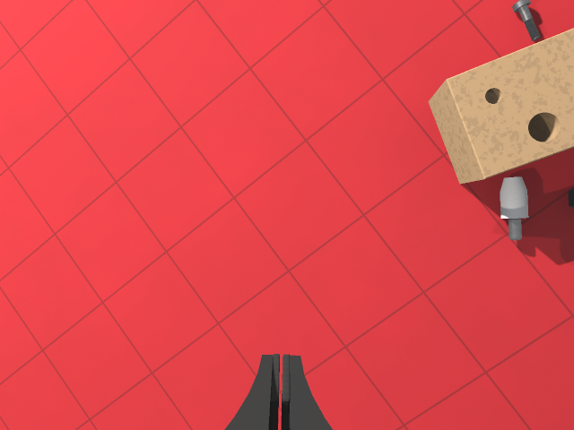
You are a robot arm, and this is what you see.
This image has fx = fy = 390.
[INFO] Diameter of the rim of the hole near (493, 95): 7 mm
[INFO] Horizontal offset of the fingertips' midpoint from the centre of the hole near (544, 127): 134 mm
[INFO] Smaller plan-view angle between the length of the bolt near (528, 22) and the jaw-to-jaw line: 66 degrees
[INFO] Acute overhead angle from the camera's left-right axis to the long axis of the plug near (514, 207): 87 degrees
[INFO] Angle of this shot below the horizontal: 81 degrees
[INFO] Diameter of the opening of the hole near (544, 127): 12 mm
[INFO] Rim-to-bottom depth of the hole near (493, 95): 6 mm
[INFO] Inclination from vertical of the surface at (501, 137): 90 degrees
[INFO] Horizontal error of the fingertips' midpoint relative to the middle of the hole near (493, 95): 130 mm
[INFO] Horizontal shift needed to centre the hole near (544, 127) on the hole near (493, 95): 24 mm
